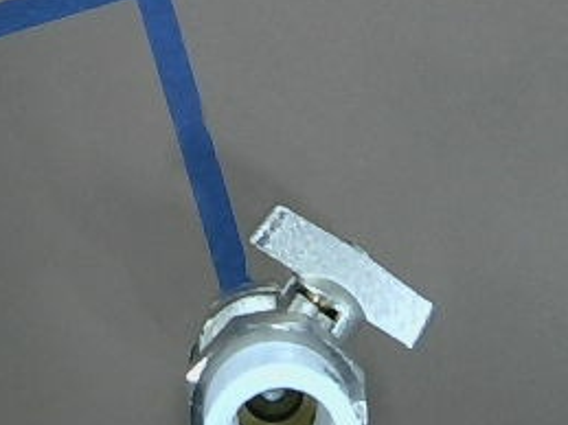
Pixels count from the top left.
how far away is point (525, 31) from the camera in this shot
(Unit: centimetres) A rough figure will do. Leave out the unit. 30
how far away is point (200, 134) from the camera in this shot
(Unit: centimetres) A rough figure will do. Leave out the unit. 30
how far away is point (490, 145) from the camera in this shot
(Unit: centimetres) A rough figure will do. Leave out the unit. 31
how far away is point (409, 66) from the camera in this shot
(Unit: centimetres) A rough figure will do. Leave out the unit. 30
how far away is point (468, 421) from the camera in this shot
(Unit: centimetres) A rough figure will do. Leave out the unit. 32
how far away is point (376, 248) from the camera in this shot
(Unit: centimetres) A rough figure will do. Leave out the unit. 31
